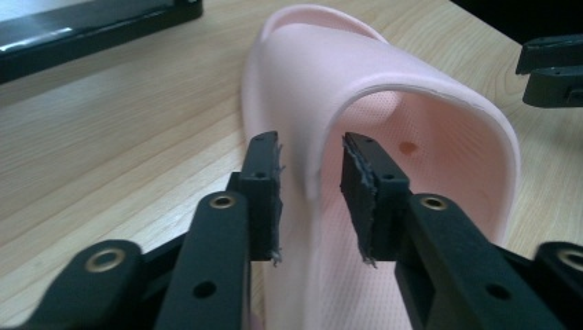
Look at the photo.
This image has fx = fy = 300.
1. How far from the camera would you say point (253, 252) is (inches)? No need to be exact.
3 inches
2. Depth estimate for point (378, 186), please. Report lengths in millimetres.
80 millimetres
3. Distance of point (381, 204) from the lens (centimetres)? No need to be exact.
8 centimetres
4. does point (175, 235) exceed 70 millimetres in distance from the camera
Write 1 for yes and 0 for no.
1
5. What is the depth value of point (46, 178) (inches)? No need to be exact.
5 inches
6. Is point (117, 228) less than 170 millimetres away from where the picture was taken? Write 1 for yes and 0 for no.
1
